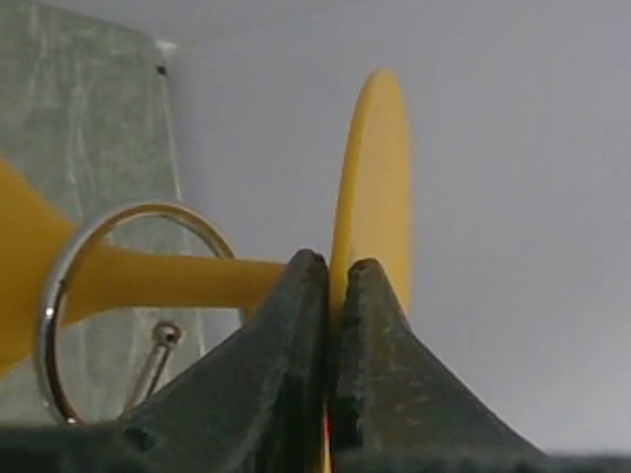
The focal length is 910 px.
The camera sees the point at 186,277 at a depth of 15.5 cm.
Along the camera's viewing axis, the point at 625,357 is 74.5 cm out.
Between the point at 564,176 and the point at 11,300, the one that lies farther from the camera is the point at 564,176.
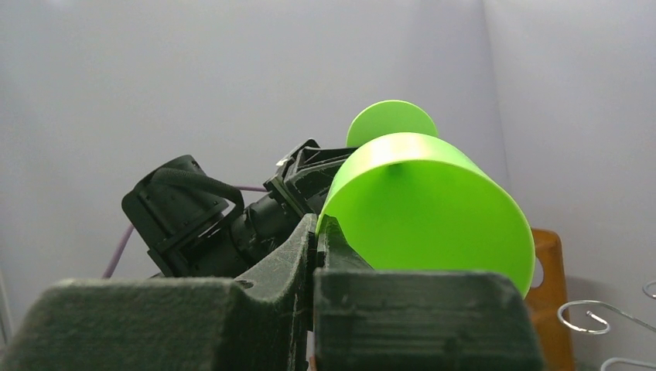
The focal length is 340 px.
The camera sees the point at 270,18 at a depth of 64.4 cm.
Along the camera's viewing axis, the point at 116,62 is 55.9 cm out.
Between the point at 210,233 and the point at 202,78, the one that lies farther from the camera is the point at 202,78.
